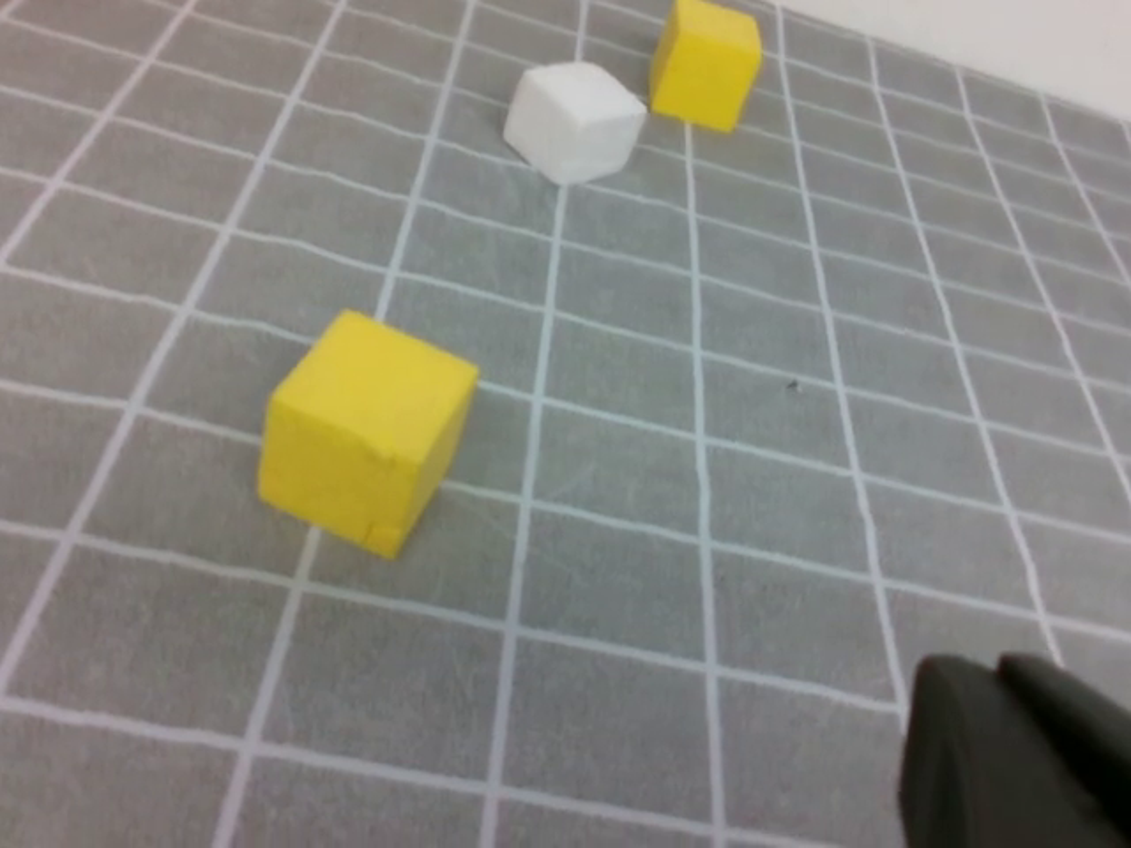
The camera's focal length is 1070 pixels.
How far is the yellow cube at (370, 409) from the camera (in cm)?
23.9
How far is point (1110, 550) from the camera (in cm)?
31.5
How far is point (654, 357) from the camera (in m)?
0.318
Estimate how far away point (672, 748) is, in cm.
22.8
